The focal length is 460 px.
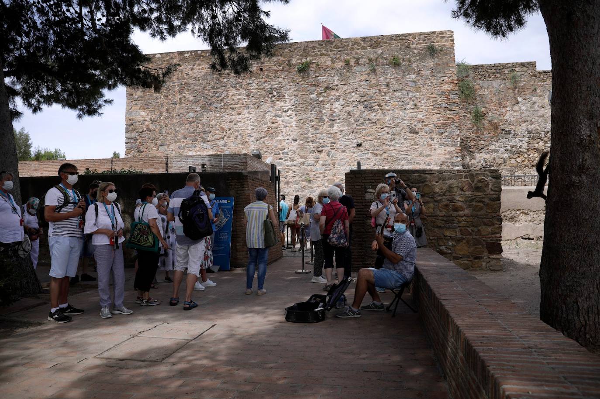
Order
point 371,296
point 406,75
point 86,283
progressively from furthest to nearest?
point 406,75, point 86,283, point 371,296

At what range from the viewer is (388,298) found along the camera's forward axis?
21.9 ft

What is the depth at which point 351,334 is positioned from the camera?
481cm

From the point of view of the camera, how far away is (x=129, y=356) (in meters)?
4.06

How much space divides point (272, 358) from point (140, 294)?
3.01m

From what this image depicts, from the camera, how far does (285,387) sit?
335cm

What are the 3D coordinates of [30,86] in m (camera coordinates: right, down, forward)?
(-5.82, -2.44, 9.95)

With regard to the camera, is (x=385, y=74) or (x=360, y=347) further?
(x=385, y=74)

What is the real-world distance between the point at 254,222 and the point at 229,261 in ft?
9.72

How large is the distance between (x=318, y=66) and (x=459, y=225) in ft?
39.0

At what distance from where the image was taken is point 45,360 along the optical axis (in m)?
4.00

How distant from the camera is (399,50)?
18.6 m

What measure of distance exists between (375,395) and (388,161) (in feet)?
53.2

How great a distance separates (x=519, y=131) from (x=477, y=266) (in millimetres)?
12646

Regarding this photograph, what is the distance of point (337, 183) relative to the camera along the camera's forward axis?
8141 millimetres

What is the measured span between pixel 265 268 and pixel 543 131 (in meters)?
17.1

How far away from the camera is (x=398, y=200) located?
8.00 m

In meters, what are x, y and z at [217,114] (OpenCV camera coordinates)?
(-3.60, -3.75, 20.16)

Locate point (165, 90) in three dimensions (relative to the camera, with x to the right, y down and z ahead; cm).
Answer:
(-601, -491, 2061)

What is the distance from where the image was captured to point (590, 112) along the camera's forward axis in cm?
393

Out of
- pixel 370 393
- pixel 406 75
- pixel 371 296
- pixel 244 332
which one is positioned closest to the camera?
pixel 370 393

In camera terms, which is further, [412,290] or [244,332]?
[412,290]

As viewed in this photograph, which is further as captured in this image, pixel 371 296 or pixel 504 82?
pixel 504 82
